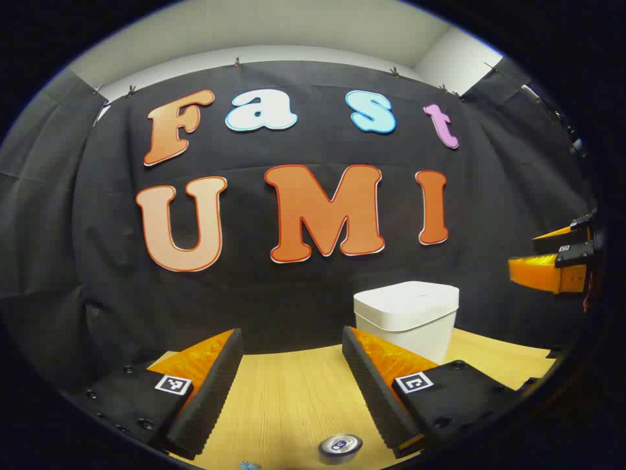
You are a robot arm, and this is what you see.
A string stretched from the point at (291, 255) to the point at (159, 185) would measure 46.8cm.
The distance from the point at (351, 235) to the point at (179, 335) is 66.1cm.
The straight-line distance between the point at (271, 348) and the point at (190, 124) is 85.7cm.
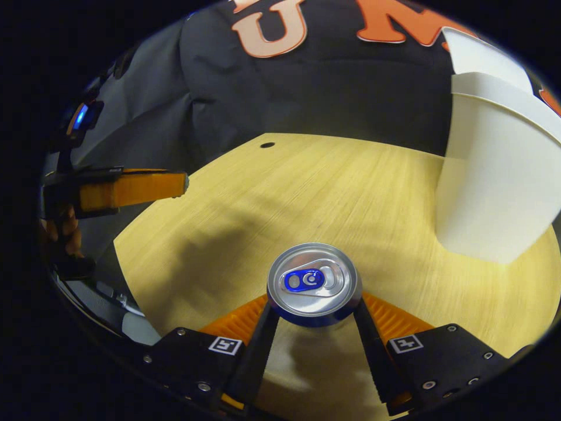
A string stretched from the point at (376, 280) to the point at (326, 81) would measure 55.4cm.
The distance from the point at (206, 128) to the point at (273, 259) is 64.0cm.
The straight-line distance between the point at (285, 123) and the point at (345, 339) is 71.2cm.
